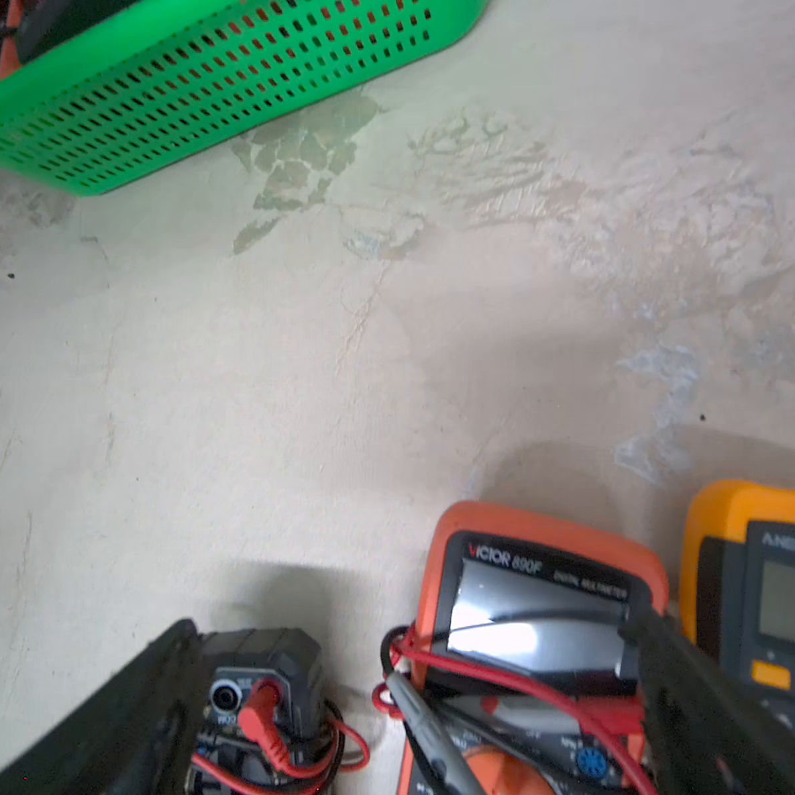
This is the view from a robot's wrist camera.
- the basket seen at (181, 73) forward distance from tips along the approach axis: 21.0 centimetres
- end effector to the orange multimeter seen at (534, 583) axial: 5.0 centimetres
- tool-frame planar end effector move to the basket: left by 12.4 centimetres, up by 12.4 centimetres
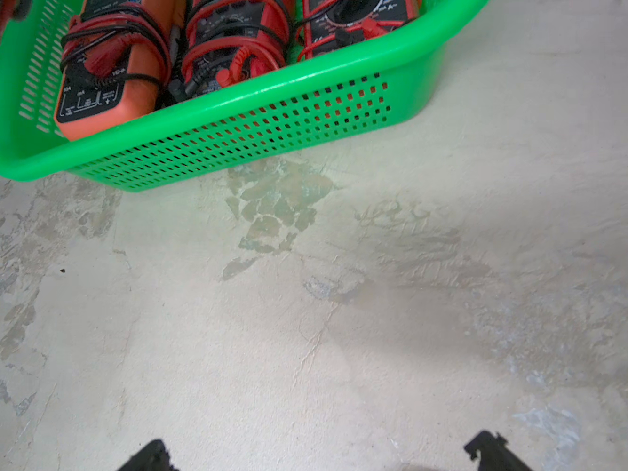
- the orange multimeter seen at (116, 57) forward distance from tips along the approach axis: 24.3 centimetres
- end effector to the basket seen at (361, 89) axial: 16.4 centimetres
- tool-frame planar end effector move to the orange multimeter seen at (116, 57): left by 17.1 centimetres, up by 12.4 centimetres
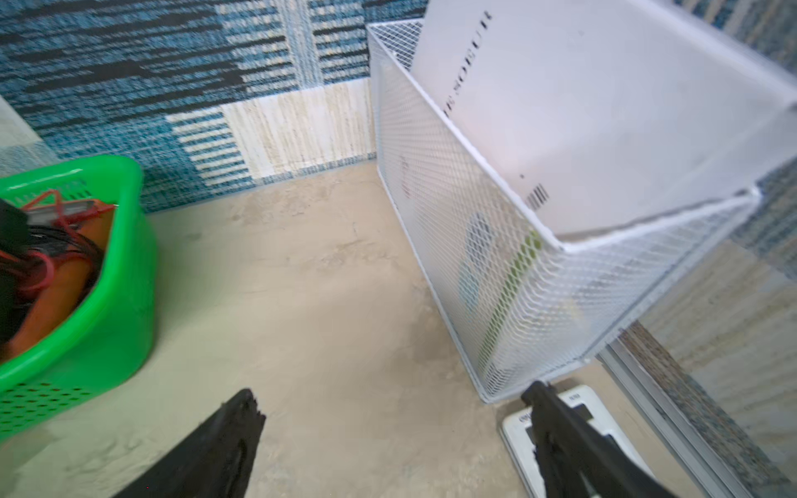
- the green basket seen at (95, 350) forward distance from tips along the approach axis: 9.3 centimetres
